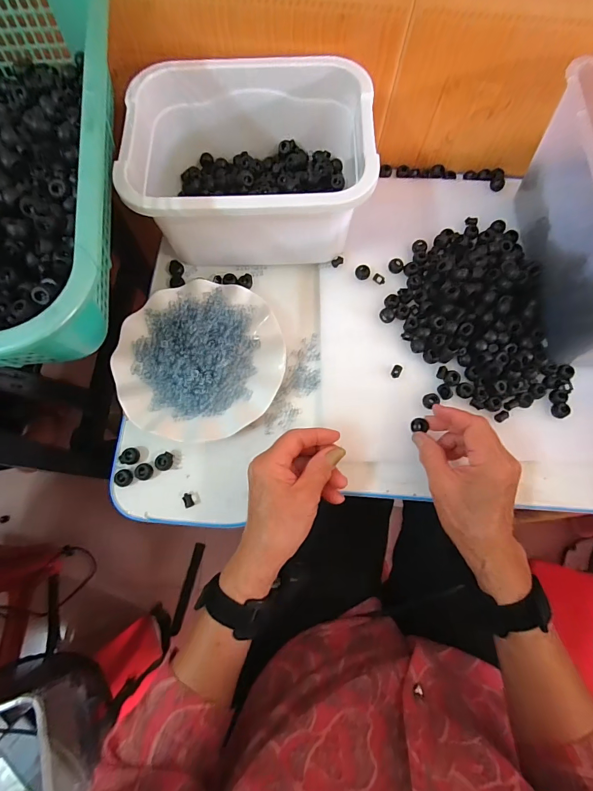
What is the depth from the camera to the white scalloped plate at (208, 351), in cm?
41.5
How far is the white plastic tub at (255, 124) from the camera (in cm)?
41.2
